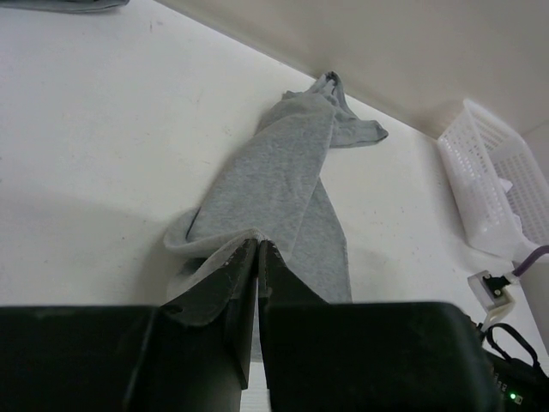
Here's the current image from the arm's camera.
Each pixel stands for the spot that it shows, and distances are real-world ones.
How much is the distance from the spot at pixel (18,336) to the spot at pixel (248,255)? Round it. Answer in a sentence.
=> They're about 9 cm apart.
how far apart the spot at pixel (266,145) and the basket at (489,180)
Round it. Answer in a sentence.
=> My estimate is 44 cm.
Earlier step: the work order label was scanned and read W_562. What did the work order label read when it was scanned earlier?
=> The work order label read W_562.
The spot at pixel (385,281) — depth? Round it. Answer in a sentence.
=> It's 49 cm away.
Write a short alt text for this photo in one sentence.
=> A dark robot gripper reaches toward a crumpled piece of grey fabric.
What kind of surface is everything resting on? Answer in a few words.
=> A plain white surface
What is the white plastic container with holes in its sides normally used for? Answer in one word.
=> Storage
